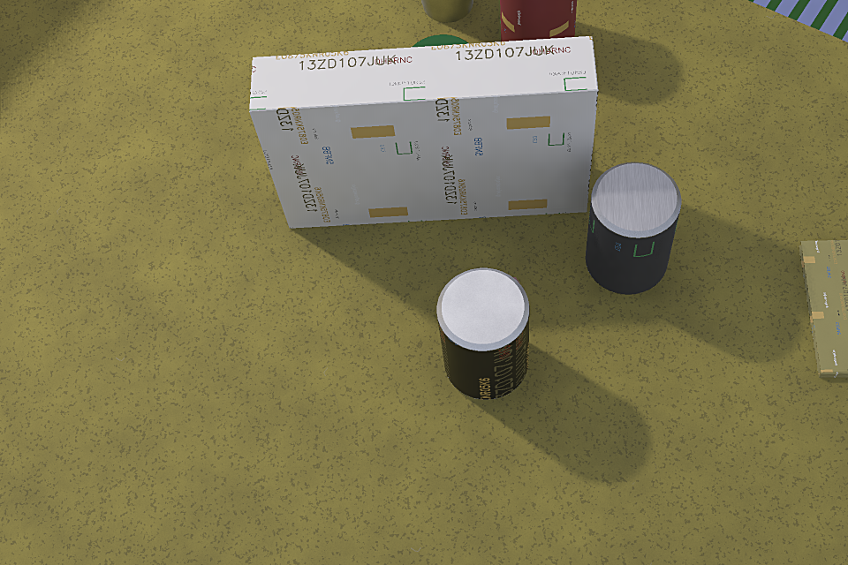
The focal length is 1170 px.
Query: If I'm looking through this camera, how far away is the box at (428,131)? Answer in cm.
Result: About 97.3 cm.
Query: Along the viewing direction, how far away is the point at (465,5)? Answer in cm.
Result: About 119.4 cm.
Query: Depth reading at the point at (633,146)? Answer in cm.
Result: About 112.3 cm.
